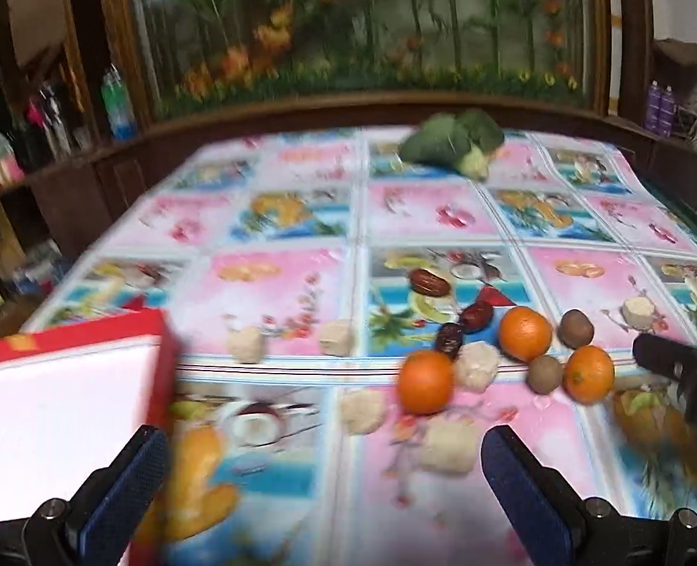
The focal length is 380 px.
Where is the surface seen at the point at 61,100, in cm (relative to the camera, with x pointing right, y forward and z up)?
(-131.2, 122.4, 91.0)

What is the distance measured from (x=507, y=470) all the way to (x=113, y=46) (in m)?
1.857

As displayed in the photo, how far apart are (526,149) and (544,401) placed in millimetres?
477

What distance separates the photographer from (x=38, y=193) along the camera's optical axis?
3.927 feet

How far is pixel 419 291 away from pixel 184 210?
1.045 feet

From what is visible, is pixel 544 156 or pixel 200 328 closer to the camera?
pixel 200 328

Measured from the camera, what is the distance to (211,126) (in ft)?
4.057

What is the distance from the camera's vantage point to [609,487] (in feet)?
0.451

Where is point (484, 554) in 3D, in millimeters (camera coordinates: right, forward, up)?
(61, 124, -115)

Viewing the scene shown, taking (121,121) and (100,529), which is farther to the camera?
(121,121)

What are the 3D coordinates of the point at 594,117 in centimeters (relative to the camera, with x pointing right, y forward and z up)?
(94.1, 111.2, 65.3)

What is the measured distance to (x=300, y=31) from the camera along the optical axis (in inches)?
43.98

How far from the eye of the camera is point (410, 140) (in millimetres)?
481

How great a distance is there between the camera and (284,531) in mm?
140

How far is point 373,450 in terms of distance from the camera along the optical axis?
0.175 meters

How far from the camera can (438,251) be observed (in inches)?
12.63

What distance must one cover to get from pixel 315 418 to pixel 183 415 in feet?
0.262

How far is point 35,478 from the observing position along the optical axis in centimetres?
13.7

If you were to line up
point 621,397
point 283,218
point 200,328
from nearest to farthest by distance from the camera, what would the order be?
point 621,397 → point 200,328 → point 283,218

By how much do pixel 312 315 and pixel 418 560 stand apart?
177mm

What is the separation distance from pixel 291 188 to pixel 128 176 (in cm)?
119.4

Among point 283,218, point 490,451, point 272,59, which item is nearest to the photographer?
point 490,451
